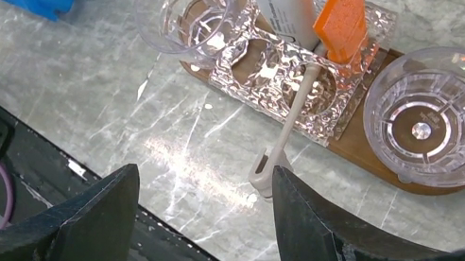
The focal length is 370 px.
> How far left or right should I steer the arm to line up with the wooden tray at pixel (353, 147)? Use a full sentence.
Lining my fingers up with the wooden tray at pixel (353, 147) takes a sideways move of 4.8 inches right.
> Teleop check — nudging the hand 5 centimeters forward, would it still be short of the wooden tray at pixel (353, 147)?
yep
